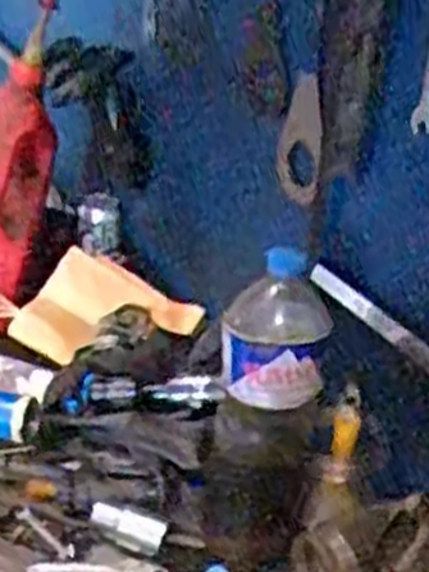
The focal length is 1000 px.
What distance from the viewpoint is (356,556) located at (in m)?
0.864

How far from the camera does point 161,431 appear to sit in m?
1.009

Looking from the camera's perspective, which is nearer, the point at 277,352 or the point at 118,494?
the point at 277,352

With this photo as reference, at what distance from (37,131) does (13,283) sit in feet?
0.712

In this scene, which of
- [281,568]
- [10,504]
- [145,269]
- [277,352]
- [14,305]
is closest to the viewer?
[277,352]

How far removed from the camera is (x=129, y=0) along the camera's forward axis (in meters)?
1.171

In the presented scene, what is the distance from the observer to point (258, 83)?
4.170 ft

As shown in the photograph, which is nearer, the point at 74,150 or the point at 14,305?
the point at 74,150

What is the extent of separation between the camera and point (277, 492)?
3.022 feet

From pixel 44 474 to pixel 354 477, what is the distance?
315 millimetres

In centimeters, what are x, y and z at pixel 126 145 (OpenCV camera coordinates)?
(-11.0, -17.3, 125.9)

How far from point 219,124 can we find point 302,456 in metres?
0.521

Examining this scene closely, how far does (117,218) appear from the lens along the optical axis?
1374mm

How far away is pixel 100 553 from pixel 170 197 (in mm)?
568

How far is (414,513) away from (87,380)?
0.371 meters

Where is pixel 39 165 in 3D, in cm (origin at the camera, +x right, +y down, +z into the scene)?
(-20.6, -14.0, 118.3)

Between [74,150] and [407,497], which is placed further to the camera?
[74,150]

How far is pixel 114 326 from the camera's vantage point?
4.035 feet

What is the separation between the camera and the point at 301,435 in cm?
94.2

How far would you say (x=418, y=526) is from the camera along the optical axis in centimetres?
84.6

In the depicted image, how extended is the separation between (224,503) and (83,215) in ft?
1.746

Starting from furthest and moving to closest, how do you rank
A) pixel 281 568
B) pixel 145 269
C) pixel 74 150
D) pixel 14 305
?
pixel 145 269 → pixel 14 305 → pixel 74 150 → pixel 281 568

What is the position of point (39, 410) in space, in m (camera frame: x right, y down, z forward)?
(-0.187, 0.132, 1.053)
